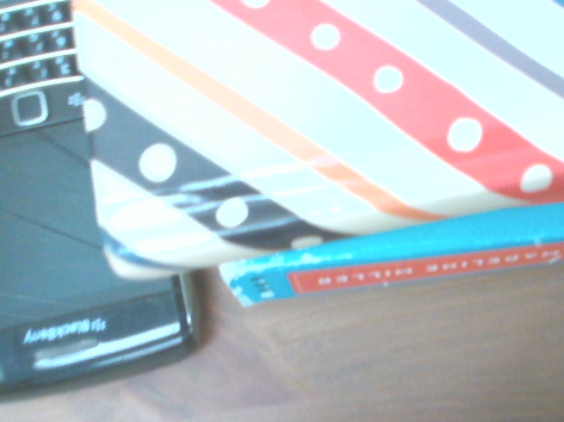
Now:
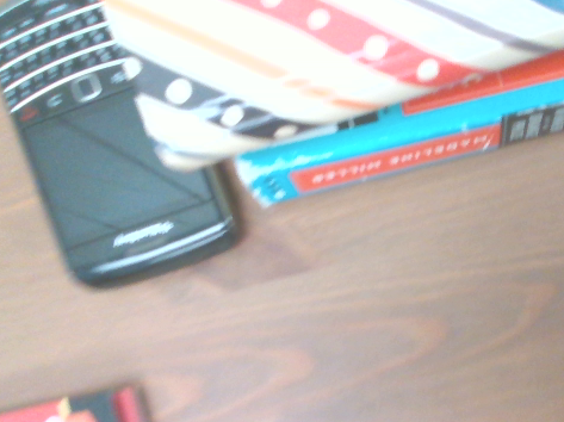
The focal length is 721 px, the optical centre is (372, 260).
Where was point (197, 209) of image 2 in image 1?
[148, 301]
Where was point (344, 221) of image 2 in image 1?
[342, 325]
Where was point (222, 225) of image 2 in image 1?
[178, 327]
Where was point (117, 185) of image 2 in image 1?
[40, 257]
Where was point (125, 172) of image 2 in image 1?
[54, 240]
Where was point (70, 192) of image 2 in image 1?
out of view
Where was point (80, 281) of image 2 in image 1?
out of view
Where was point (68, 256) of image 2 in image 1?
out of view
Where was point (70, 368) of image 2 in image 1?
out of view
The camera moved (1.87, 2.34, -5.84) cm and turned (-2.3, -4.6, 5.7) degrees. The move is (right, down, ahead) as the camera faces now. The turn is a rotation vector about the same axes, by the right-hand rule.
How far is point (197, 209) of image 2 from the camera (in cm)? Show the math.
Same point in image 1: (148, 301)
Lens distortion: small
Corrected for the turn = (148, 301) rotated by (2.3, 4.6, -5.7) degrees = (214, 290)
Shift in y = 290 - 209 = 81 px
Pixels from centre = 290 - 260 = 30 px
Depth = (focal length * move down - pixels from centre * move ahead) / shift = (721 * 2.34 - 30 * (-5.84)) / 81 = (1687.14 - (-175.2)) / 81 = 1862.34 / 81 = 23.0 cm
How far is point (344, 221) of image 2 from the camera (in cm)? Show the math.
Same point in image 1: (342, 325)
Lens distortion: small
Corrected for the turn = (342, 325) rotated by (2.3, 4.6, -5.7) degrees = (405, 296)
Shift in y = 296 - 221 = 75 px
Pixels from centre = 296 - 260 = 36 px
Depth = (focal length * move down - pixels from centre * move ahead) / shift = (721 * 2.34 - 36 * (-5.84)) / 75 = (1687.14 - (-210.24)) / 75 = 1897.38 / 75 = 25.3 cm
